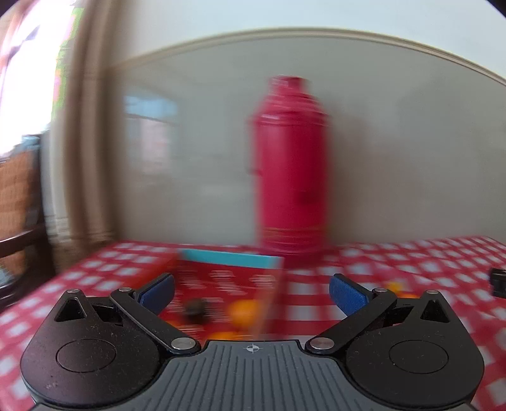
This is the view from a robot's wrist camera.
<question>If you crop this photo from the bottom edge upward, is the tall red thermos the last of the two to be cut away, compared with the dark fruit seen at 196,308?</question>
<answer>Yes.</answer>
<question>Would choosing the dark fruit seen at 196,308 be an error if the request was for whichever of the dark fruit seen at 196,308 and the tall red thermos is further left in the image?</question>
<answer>No.</answer>
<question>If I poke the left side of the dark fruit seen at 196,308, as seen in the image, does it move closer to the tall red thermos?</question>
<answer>Yes.</answer>
